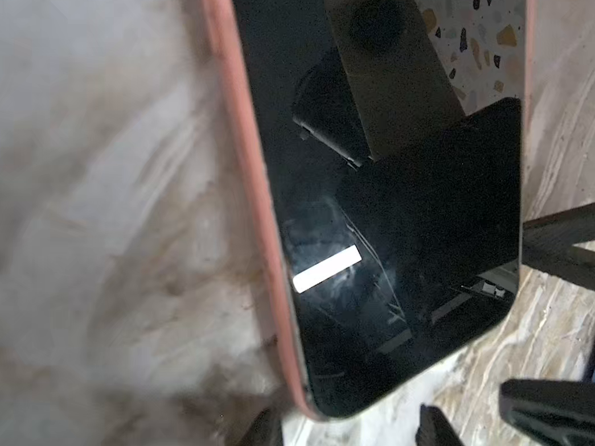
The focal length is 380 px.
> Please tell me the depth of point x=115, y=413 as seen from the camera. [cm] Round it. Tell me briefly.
From the viewpoint of this photo, point x=115, y=413 is 8 centimeters away.
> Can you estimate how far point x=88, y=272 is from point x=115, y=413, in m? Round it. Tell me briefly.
The estimated distance from point x=88, y=272 to point x=115, y=413 is 0.03 meters.
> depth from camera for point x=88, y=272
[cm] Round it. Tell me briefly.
From the lens, point x=88, y=272 is about 7 centimeters away.
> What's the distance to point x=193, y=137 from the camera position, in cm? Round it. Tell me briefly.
The camera is separated from point x=193, y=137 by 7 centimeters.
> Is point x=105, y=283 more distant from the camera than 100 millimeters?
no
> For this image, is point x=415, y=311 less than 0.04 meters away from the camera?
no
